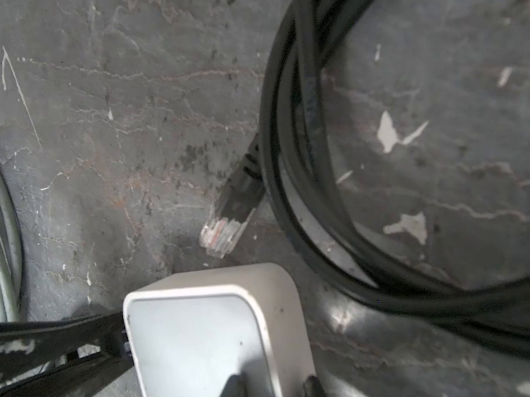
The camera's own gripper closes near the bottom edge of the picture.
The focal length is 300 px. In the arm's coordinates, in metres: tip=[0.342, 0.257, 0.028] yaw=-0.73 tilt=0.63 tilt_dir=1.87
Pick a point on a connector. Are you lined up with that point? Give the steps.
Connector: pixel (243, 191)
Spot straight below the gripper: (271, 389)
Gap right in the image ≈ -0.013 m
Gap up in the image ≈ 0.057 m
Image right, in the arm's axes = (cos(yaw), sin(yaw)) = (cos(-0.73), sin(-0.73)) = (0.745, -0.667)
Image up, in the arm's axes = (-sin(yaw), cos(yaw)) = (0.667, 0.745)
Move = gap right · image right + gap up · image up = -0.013 · (0.745, -0.667) + 0.057 · (0.667, 0.745) = (0.028, 0.051) m
Target = tip + move = (0.342, 0.257) + (0.028, 0.051) = (0.370, 0.308) m
Length of the move = √(0.028² + 0.051²) = 0.058 m
Lined up (within 0.02 m)? 0.058 ≥ 0.02, so no
